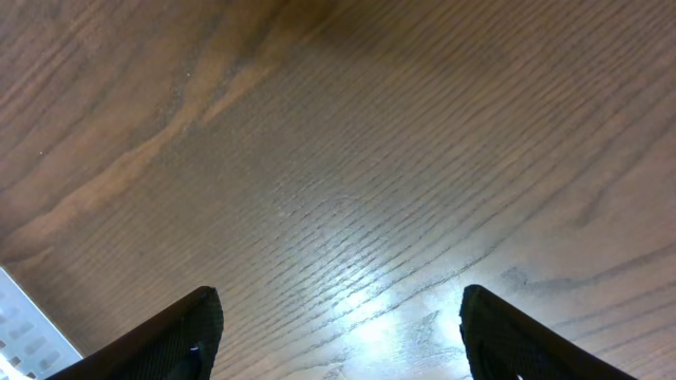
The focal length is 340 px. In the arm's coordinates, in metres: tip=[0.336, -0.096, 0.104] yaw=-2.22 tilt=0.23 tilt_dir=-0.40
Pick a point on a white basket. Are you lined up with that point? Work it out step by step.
White basket: pixel (38, 353)
Going straight down, the gripper lands at: (347, 207)
Offset right in the picture ≈ -0.225 m
Offset up in the picture ≈ -0.115 m
Picture right, in the arm's axes = (cos(yaw), sin(yaw)) = (cos(-2.22), sin(-2.22)) = (-0.605, -0.797)
Picture up, in the arm's axes = (-sin(yaw), cos(yaw)) = (0.797, -0.605)
Move = offset right × picture right + offset up × picture up = -0.225 × (-0.605, -0.797) + (-0.115) × (0.797, -0.605) = (0.044, 0.249) m
Target = tip + move = (0.336, -0.096) + (0.044, 0.249) = (0.380, 0.153) m
Distance to move = √(0.044² + 0.249²) = 0.253 m
Lined up (within 0.02 m)? 0.253 ≥ 0.02, so no
